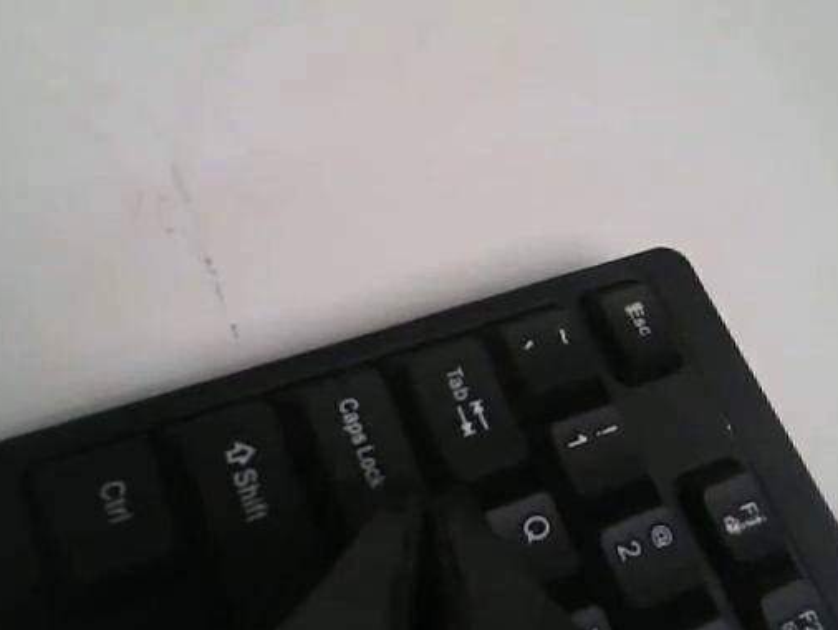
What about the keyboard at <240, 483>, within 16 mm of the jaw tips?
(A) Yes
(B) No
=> (B)
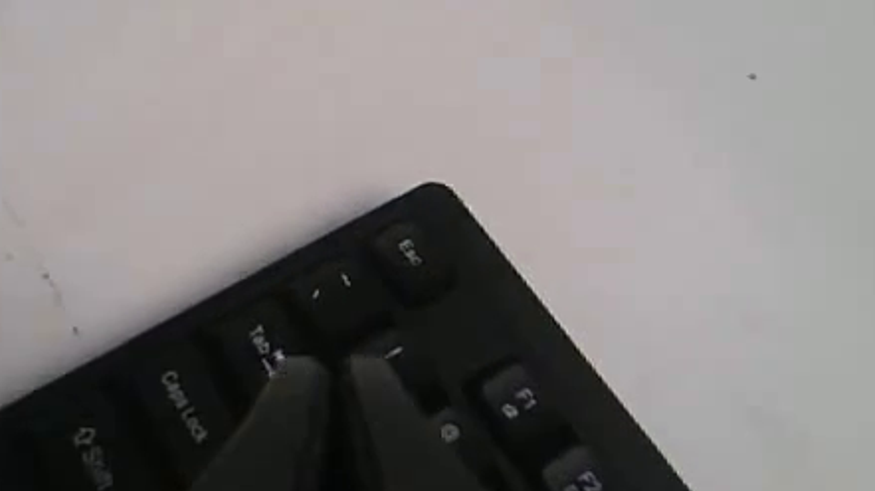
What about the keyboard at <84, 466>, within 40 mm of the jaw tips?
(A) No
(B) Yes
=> (A)
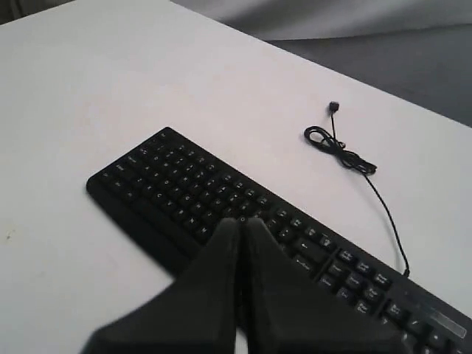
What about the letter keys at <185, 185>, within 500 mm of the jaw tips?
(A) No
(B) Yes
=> (B)
